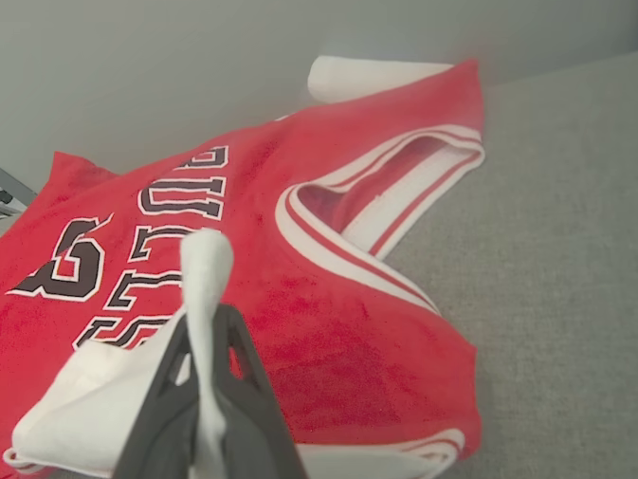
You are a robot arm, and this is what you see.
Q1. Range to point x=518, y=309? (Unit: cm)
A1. 22.1 cm.

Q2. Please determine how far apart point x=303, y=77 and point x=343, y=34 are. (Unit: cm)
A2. 6.2 cm.

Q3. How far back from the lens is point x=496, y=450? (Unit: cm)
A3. 19.2 cm.

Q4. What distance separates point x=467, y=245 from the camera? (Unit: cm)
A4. 24.5 cm.

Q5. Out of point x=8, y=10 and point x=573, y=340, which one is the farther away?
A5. Point x=8, y=10.

